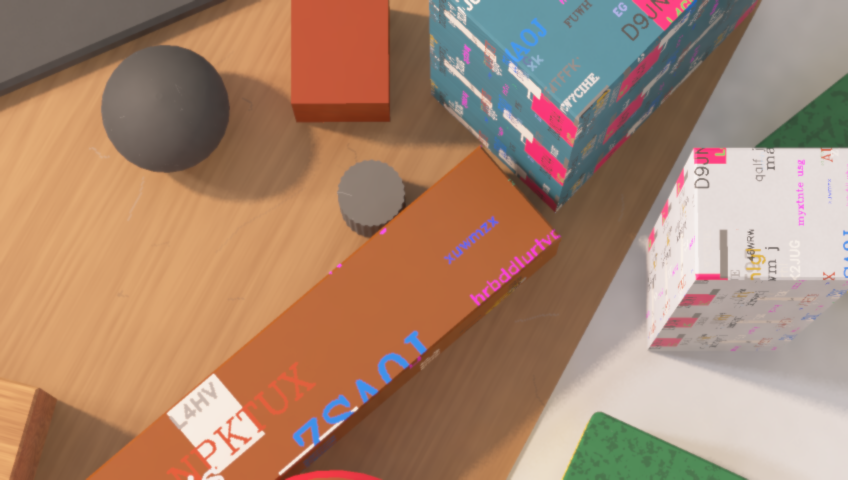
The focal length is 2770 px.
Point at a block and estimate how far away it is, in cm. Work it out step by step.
Location: (340, 60)
Opposite edges: (291, 61), (389, 61)
Span in pixels = 389 - 291 = 98 px
Real span ≈ 3.2 cm
Distance from the camera = focal length × real span / span in pixels = 2770 × 3.2 / 98 = 90.4 cm
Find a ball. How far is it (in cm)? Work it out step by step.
Location: (165, 108)
Opposite edges: (130, 55), (200, 161)
Span in pixels = √((200 - 130)² + (161 - 55)²) = 127 px
Real span ≈ 4.2 cm
Distance from the camera = focal length × real span / span in pixels = 2770 × 4.2 / 127 = 91.6 cm
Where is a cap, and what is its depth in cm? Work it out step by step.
Location: (370, 196)
Opposite edges: (343, 216), (396, 171)
Span in pixels = √((396 - 343)² + (216 - 171)²) = 70 px
Real span ≈ 2.3 cm
Distance from the camera = focal length × real span / span in pixels = 2770 × 2.3 / 70 = 91.0 cm
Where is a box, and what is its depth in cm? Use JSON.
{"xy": [747, 249], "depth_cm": 75.6}
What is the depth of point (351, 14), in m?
0.92
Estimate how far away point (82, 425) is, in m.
0.93
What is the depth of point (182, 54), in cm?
91.6
